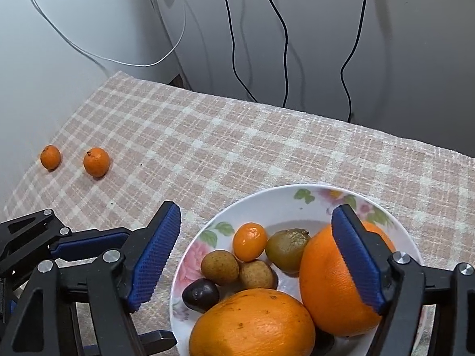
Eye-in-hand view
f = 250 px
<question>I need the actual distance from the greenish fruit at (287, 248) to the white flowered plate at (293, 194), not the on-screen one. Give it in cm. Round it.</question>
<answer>4 centimeters</answer>
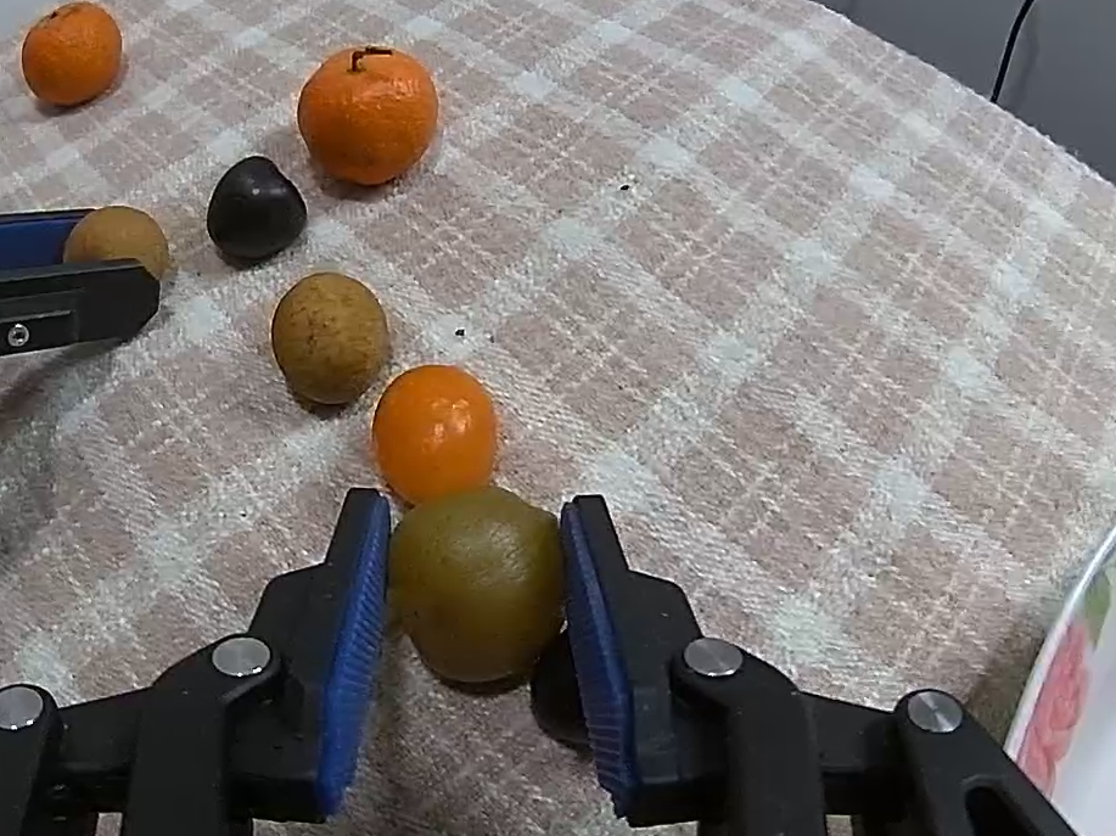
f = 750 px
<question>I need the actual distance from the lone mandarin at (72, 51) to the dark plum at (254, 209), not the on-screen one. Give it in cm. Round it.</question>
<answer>11 centimeters</answer>
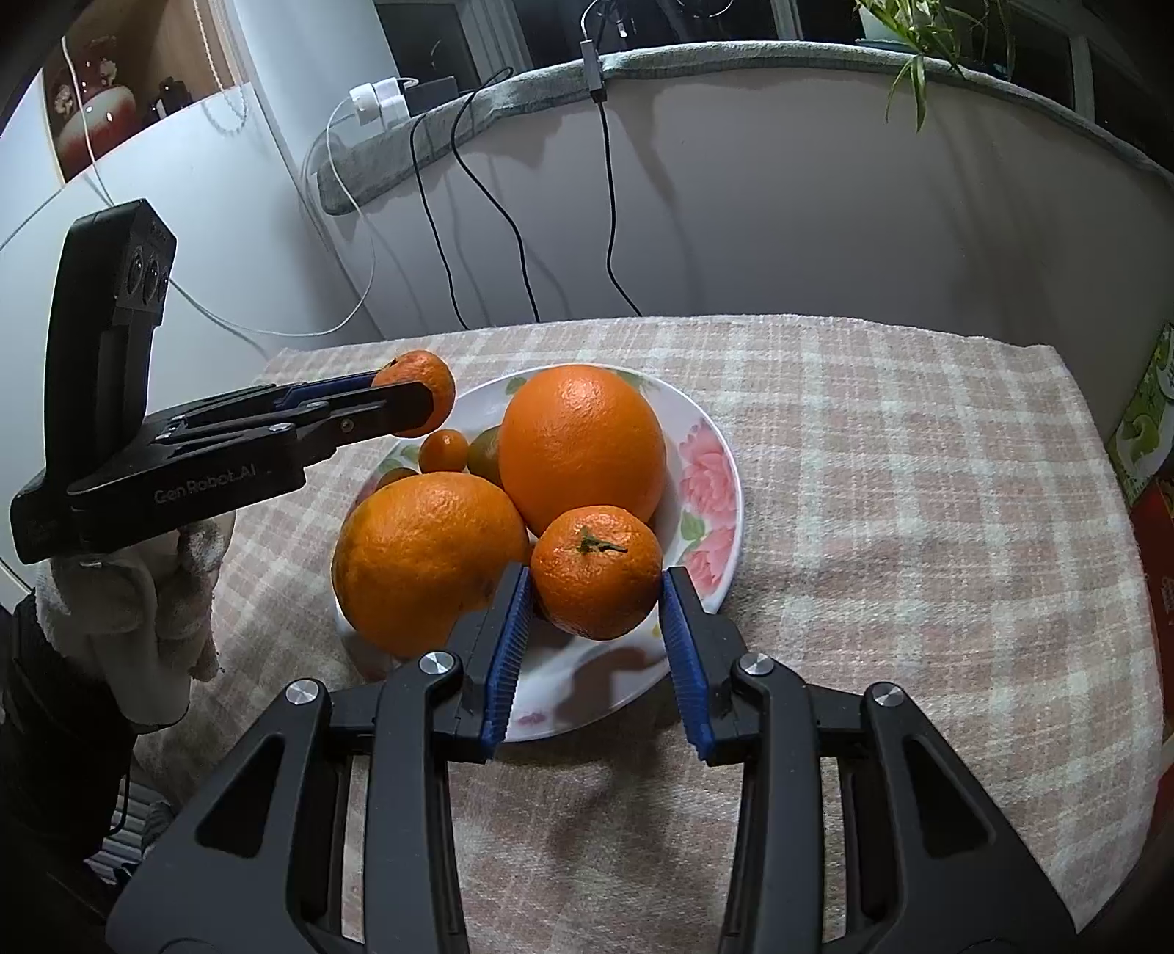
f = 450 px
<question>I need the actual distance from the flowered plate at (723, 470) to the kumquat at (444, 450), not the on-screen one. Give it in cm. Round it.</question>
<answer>13 centimeters</answer>
